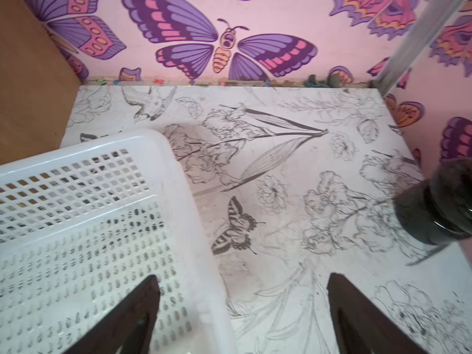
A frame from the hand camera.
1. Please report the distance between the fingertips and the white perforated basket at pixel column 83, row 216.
About 29.4 centimetres.
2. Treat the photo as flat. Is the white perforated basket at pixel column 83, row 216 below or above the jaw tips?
Above.
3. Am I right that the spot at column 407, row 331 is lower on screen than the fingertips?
Yes.
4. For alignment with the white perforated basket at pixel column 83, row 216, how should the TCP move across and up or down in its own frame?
Left 23.0 centimetres, down 8.8 centimetres.
